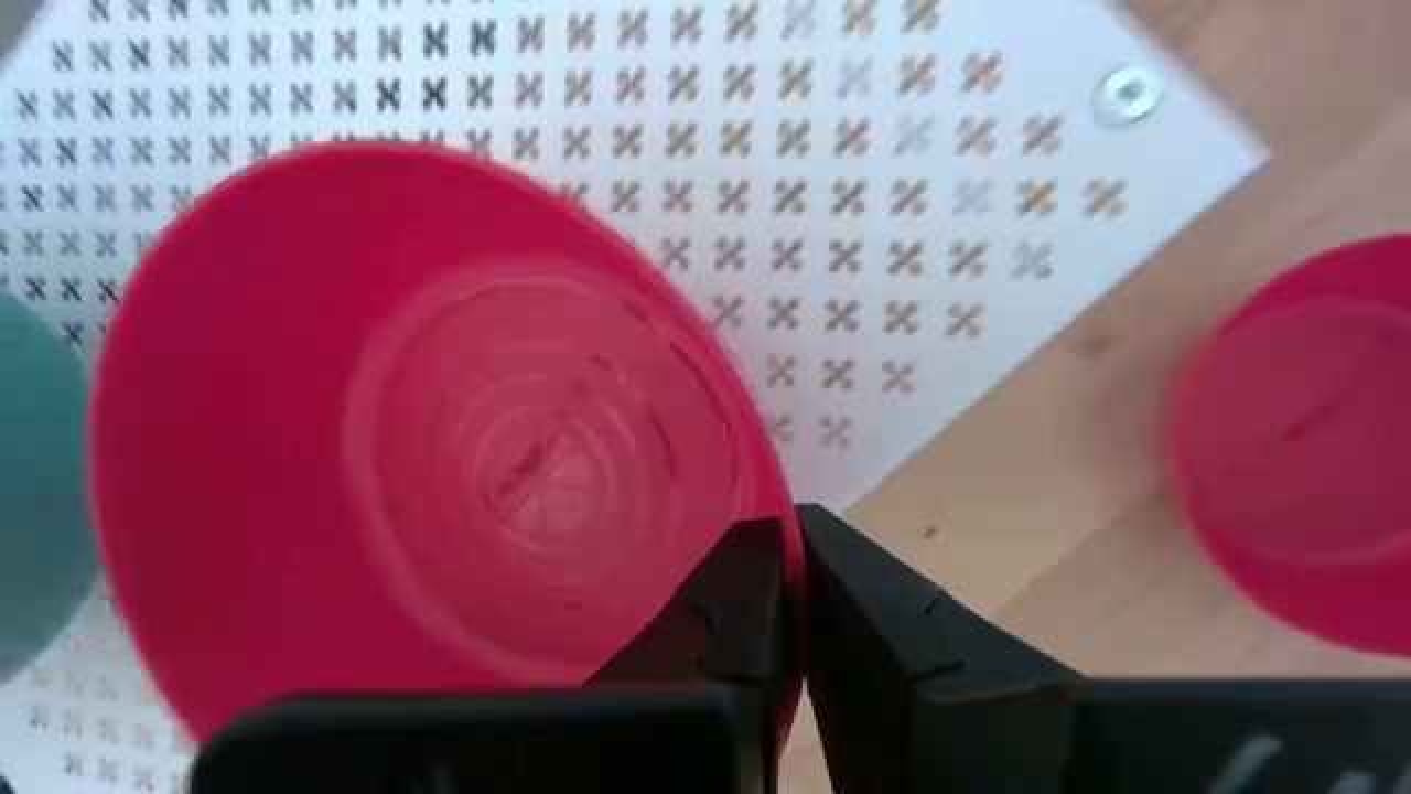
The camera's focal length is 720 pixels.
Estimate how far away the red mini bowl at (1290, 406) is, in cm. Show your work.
Real size ≈ 11.5 cm
Opposite edges: (1289, 272), (1289, 620)
Size in the image = 620 - 272 = 348 px
Depth = focal length × real size / size in the image = 720 × 11.5 / 348 = 23.8 cm
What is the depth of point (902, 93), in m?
0.134
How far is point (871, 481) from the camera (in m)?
0.140
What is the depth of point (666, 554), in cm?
14.0
